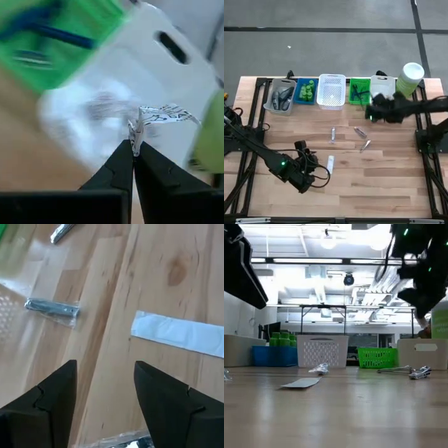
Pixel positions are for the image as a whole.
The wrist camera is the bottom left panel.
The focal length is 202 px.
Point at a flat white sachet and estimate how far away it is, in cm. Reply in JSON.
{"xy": [182, 335], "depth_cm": 19.1}
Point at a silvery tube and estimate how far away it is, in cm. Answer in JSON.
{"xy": [51, 308], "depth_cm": 25.9}
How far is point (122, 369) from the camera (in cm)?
20.5
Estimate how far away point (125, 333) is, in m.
0.217
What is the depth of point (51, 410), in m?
0.060
